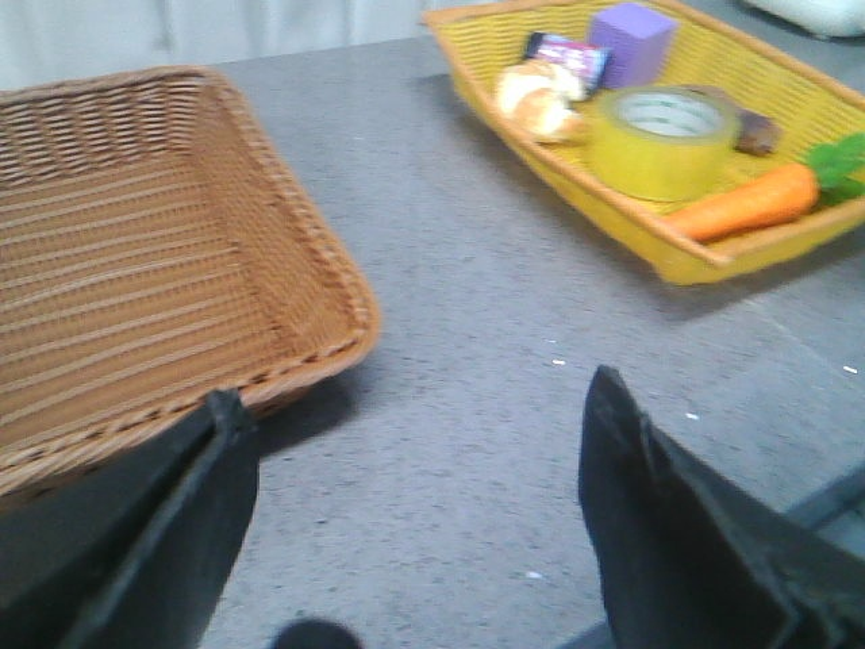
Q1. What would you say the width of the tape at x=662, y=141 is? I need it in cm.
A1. 10.4

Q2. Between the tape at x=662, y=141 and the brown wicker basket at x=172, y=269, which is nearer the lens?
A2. brown wicker basket

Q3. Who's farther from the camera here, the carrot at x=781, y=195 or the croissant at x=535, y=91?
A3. croissant

